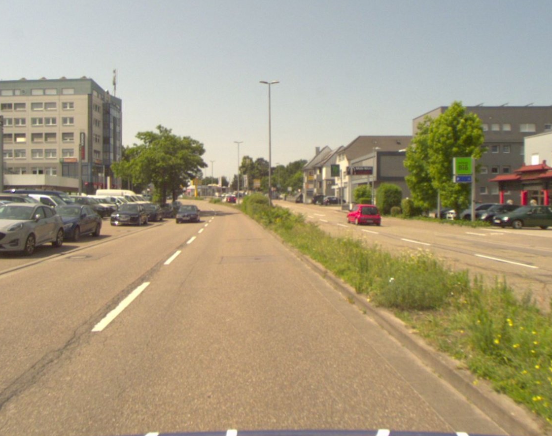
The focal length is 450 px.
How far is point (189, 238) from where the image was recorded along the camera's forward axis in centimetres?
2006

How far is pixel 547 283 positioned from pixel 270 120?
25.2 m

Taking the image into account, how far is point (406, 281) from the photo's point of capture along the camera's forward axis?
672cm

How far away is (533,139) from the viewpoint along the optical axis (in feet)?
176

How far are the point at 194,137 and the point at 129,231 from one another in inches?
1126

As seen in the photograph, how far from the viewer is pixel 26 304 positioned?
24.1 ft

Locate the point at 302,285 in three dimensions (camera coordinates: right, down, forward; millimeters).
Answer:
(433, 1295, 8722)

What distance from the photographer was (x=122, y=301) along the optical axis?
25.0ft

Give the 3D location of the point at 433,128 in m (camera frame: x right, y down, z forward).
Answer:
(10.13, -5.89, 30.71)

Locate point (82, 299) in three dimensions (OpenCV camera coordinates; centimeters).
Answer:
(-350, 145, 770)

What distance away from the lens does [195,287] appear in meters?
8.72

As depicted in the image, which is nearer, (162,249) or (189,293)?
(189,293)

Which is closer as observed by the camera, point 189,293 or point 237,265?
point 189,293

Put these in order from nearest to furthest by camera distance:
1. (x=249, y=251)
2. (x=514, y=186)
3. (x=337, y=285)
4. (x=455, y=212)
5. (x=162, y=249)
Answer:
(x=337, y=285), (x=249, y=251), (x=162, y=249), (x=455, y=212), (x=514, y=186)

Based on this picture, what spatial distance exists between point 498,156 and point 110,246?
5906cm

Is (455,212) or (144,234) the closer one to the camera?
(144,234)

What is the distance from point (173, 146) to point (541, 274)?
41.6 metres

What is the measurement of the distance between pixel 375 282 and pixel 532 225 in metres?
23.0

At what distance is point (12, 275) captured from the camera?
10.2 m

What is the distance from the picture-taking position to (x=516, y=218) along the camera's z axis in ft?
87.6

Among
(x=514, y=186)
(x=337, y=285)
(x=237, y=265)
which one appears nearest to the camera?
(x=337, y=285)

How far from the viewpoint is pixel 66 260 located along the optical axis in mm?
12826

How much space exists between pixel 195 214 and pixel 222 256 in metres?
20.0
